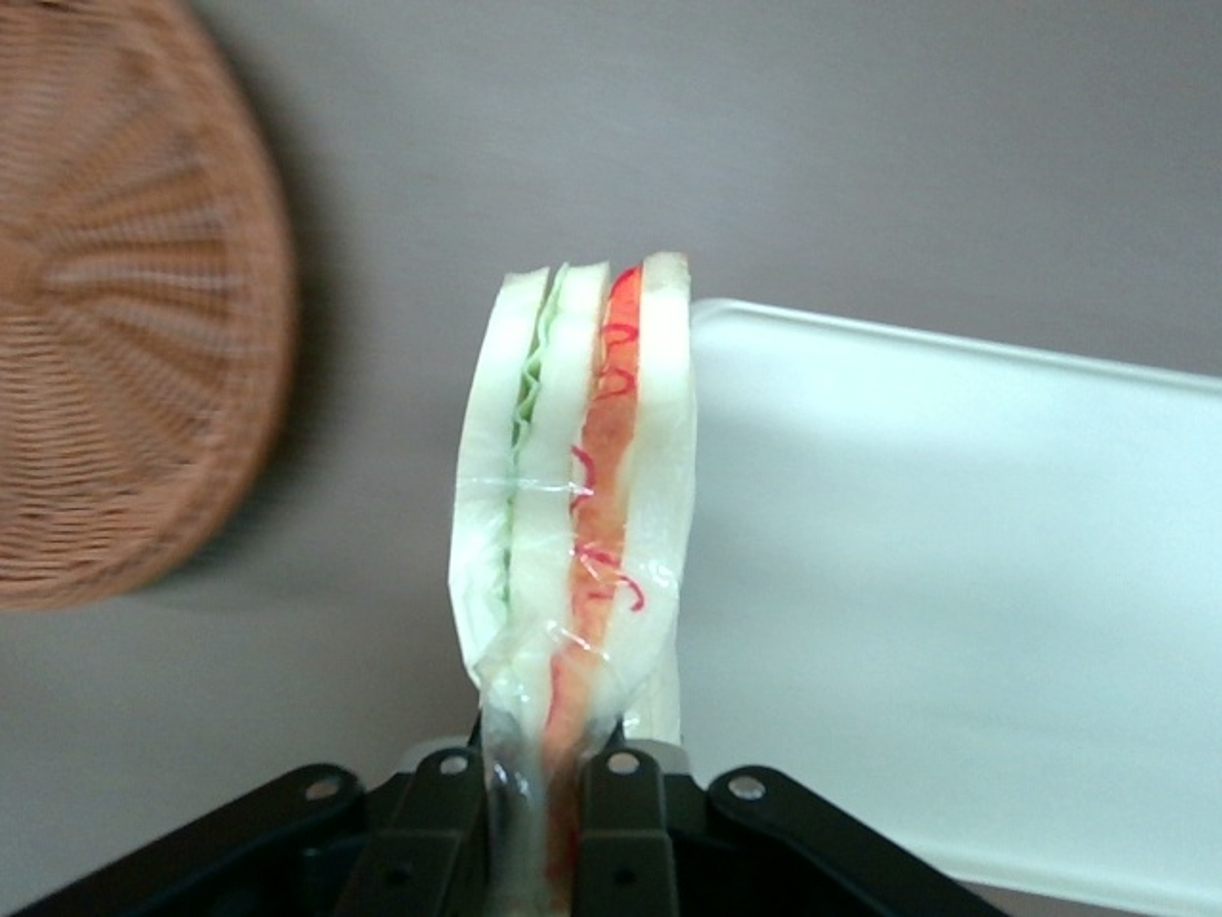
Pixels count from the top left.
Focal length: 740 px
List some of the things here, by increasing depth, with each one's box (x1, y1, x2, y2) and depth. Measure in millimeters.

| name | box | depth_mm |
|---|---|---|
| brown wicker basket | [0, 0, 294, 609] | 327 |
| white plastic tray | [680, 300, 1222, 915] | 348 |

